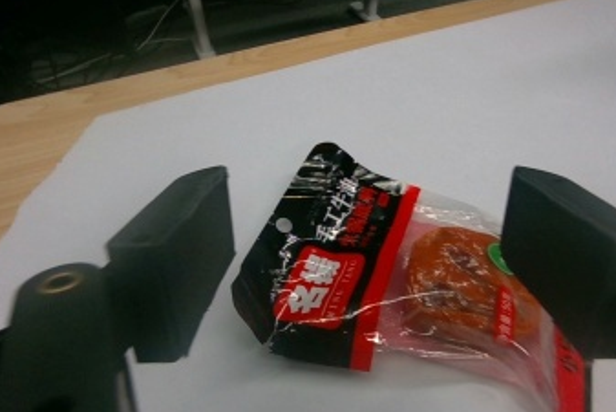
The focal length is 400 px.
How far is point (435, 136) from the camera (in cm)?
26.8
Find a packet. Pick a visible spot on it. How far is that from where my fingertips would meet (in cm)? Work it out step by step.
Where the fingertips would meet: at (360, 193), depth ≈ 10.8 cm
Packet: at (373, 273), depth ≈ 17.9 cm
Ahead = object depth − fingertip depth = 17.9 − 10.8 = 7.1 cm
Right of the fingertips ≈ 0.9 cm
Down from the fingertips ≈ 3.3 cm
Straight-line distance = √(ahead² + right² + down²) = √(7.1² + 0.9² + 3.3²) = 7.9 cm
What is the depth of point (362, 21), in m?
1.81
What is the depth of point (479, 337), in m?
0.16
